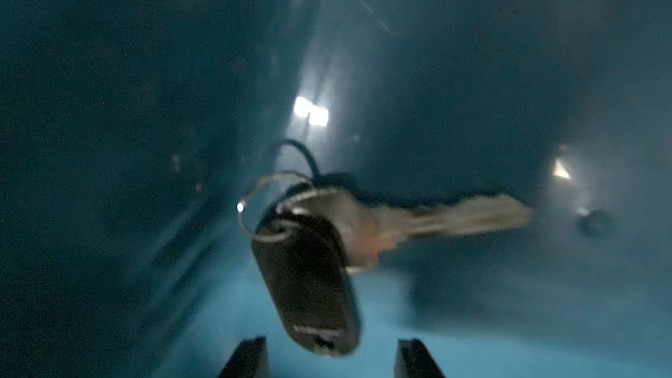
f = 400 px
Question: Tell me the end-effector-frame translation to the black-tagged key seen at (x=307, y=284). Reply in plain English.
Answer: The end effector reaches the black-tagged key seen at (x=307, y=284) with its fingertips after moving 0.9 cm to the left, 1.3 cm up and 0.8 cm forward.

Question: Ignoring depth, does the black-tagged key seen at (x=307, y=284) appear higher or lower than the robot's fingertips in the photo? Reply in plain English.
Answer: The black-tagged key seen at (x=307, y=284) is higher in the photo.

